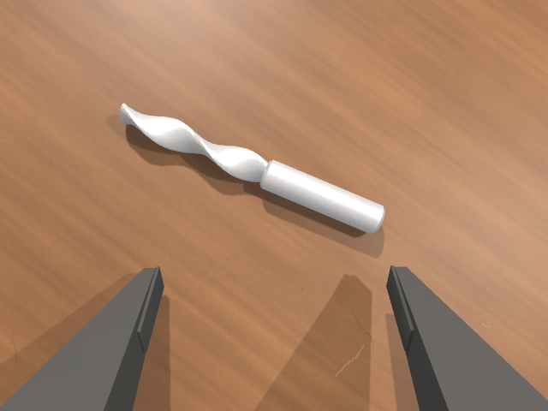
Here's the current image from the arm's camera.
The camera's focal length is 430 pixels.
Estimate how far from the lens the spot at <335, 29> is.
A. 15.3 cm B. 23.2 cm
A. 15.3 cm
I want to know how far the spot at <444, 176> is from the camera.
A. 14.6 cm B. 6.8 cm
A. 14.6 cm
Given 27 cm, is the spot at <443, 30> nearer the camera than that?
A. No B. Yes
B. Yes
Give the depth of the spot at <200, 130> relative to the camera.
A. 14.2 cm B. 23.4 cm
A. 14.2 cm
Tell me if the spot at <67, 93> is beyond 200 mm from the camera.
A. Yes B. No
B. No
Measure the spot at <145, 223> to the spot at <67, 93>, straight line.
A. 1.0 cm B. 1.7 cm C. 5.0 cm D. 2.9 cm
C. 5.0 cm
